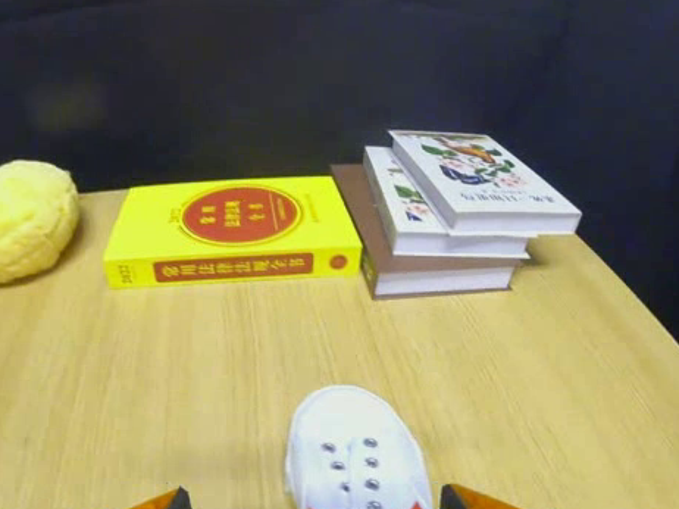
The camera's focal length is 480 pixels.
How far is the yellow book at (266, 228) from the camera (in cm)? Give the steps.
Real size ≈ 27.4 cm
Edge pixels: (110, 237), (352, 224)
Size in the image = √((352 - 110)² + (237 - 224)²) = 242 px
Depth = focal length × real size / size in the image = 480 × 27.4 / 242 = 54.3 cm
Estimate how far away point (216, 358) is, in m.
0.42
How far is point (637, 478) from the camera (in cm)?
30.8
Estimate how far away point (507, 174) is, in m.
0.56
